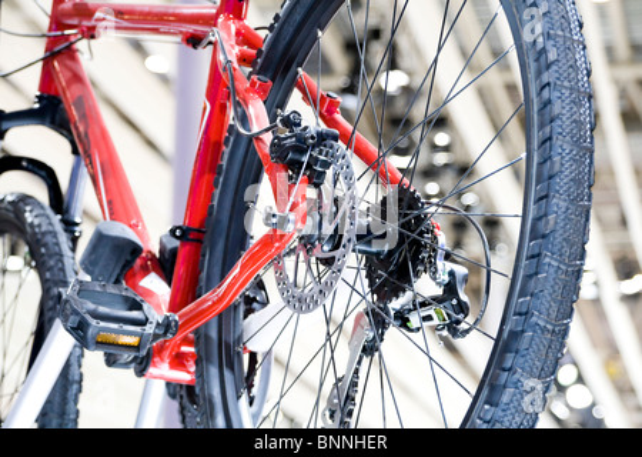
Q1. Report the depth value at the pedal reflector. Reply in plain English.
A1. Somewhere near 1.4m.

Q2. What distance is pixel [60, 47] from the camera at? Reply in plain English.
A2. Looks like 1.8m.

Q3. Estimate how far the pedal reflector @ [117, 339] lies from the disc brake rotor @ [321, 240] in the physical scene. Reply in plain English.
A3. Roughly 0.2m in a straight line.

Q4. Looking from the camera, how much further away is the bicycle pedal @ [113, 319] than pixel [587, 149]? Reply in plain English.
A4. by 0.3m

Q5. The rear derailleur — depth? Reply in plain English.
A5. It's about 1.3m away.

